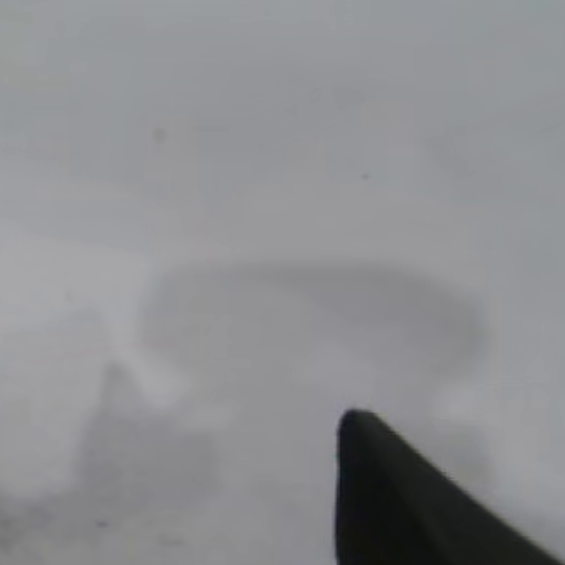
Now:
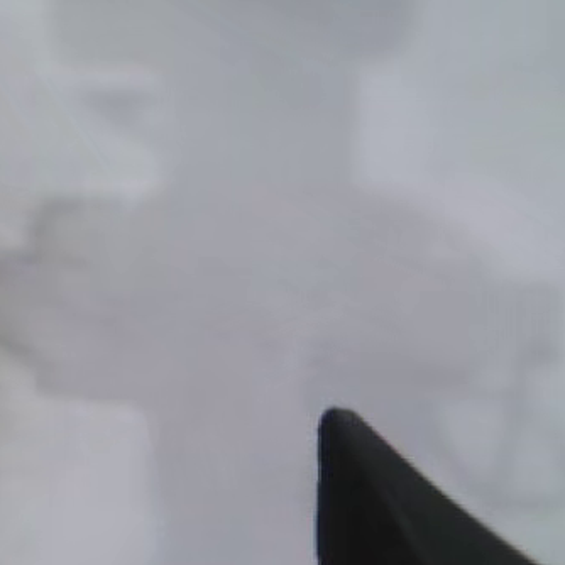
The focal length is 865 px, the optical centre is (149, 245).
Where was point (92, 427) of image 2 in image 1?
out of view
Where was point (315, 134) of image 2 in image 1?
[210, 355]
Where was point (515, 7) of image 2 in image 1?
[360, 213]
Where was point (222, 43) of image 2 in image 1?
[111, 290]
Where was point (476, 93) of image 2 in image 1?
[347, 292]
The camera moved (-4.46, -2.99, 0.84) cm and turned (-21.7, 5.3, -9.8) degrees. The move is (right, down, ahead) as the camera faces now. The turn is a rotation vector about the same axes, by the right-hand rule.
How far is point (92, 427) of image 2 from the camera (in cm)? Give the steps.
Same point in image 1: out of view, so can't triangulate
Estimated depth ≈ 23.2 cm
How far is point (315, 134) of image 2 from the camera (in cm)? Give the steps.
Same point in image 1: (210, 355)
Lens distortion: small
Without the rotation = (210, 355) rotated by (21.7, -5.3, 9.8) degrees = (138, 26)
Parallax in x = 138 − 315 = -177 px
Pixels from centre = 138 − 149 = -11 px
Depth = (focal length × move right − pixels from centre × move ahead) / parallax = (865 × (-4.46) − (-11) × 0.84) / (-177) = (-3857.9 − (-9.24)) / (-177) = -3848.66 / (-177) = 21.7 cm
